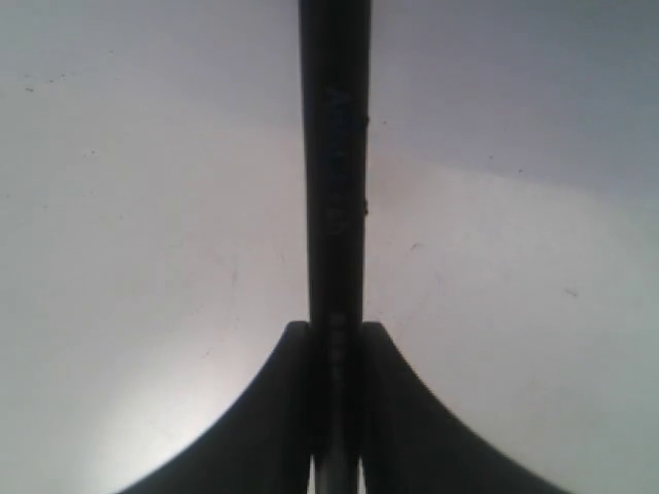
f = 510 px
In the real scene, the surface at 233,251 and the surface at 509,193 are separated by 9.1 cm, point to point.
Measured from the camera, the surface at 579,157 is 13.3 cm away.
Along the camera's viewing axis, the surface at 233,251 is 17.5 cm out.
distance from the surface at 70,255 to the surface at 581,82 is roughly 17.9 cm
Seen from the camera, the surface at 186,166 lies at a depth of 16.2 cm.
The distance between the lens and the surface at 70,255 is 19.3 cm.
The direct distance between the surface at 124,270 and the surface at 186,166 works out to 5.6 cm.
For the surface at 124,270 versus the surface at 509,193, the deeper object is the surface at 124,270.
